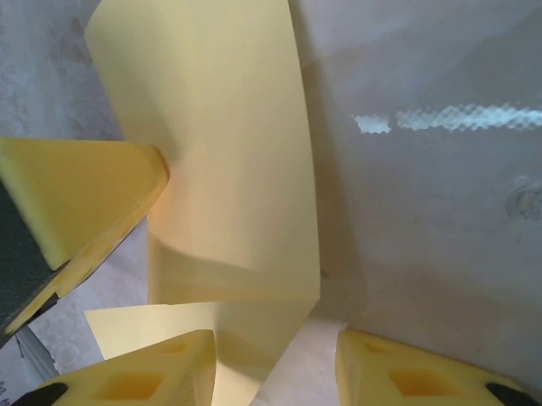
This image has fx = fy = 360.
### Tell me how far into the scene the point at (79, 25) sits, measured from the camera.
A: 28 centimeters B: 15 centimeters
B

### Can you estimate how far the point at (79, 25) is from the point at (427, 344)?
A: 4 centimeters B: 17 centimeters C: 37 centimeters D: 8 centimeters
B

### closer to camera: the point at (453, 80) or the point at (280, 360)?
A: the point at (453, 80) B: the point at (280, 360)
A

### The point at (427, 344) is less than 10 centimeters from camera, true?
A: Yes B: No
A

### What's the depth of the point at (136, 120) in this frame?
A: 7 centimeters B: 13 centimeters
B

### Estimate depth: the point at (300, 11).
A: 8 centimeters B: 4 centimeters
A

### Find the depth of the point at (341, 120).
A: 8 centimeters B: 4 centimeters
A

